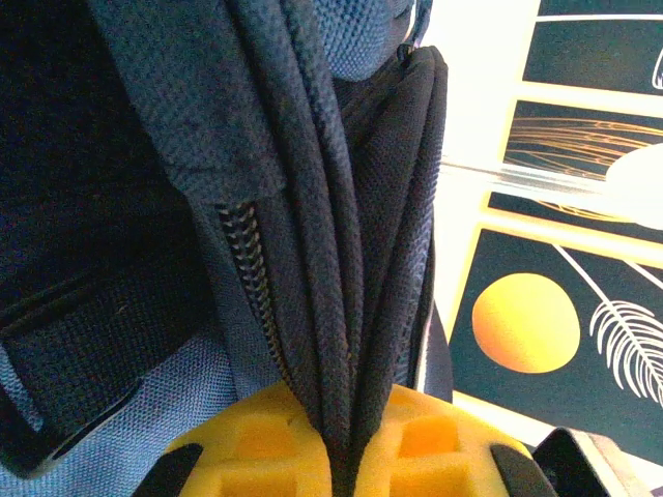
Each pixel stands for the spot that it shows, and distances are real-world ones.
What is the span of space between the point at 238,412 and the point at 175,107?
2.08 inches

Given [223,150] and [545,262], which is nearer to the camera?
[223,150]

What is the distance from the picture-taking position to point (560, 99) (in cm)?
54.5

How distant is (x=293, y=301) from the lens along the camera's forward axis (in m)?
0.072

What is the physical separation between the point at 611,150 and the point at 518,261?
23.6 centimetres

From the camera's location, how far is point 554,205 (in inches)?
29.85

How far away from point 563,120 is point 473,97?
132 mm

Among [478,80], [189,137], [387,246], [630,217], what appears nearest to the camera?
[189,137]

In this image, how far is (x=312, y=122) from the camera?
6.6cm

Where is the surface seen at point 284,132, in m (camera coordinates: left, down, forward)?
(0.007, -0.019, 0.065)

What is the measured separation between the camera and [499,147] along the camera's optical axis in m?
0.709

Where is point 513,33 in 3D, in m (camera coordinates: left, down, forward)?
(-0.207, -0.244, 0.456)

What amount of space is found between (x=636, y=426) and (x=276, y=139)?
83.2 cm

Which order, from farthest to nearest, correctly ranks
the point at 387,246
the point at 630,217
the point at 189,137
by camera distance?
the point at 630,217, the point at 387,246, the point at 189,137

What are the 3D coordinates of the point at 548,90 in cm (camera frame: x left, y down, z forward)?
(-28.9, -21.1, 53.5)

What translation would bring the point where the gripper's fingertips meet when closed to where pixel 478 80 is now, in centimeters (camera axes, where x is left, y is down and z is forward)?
(-19.8, -26.4, 45.4)

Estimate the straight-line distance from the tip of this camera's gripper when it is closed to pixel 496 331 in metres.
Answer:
0.723

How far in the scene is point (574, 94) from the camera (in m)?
0.527

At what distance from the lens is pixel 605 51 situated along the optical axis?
1.467 ft

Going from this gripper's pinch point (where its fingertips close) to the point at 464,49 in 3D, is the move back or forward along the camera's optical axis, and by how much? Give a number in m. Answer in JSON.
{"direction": "forward", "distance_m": 0.403}

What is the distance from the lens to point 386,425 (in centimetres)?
7.0

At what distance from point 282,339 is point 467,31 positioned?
0.504 m

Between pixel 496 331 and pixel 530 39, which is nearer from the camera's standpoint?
pixel 530 39

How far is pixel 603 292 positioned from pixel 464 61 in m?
0.476

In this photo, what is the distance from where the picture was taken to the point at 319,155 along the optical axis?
2.67 inches

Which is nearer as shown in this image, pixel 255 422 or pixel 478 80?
pixel 255 422

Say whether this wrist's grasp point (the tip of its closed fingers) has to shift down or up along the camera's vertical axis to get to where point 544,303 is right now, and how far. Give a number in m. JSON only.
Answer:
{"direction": "down", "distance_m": 0.061}
